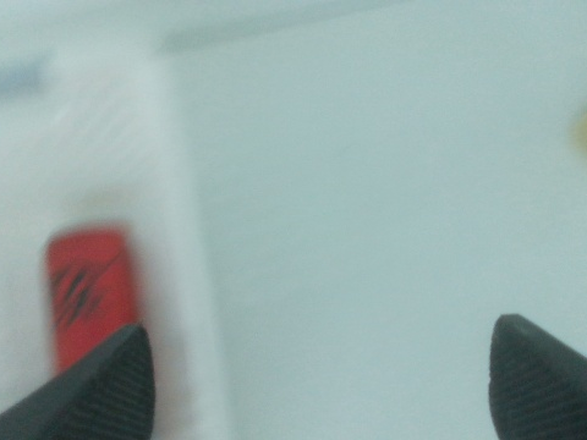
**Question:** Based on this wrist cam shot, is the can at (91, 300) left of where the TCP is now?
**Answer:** Yes

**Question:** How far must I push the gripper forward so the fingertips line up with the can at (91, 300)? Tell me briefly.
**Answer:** 18.0 cm more.

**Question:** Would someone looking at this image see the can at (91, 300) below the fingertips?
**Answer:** No.

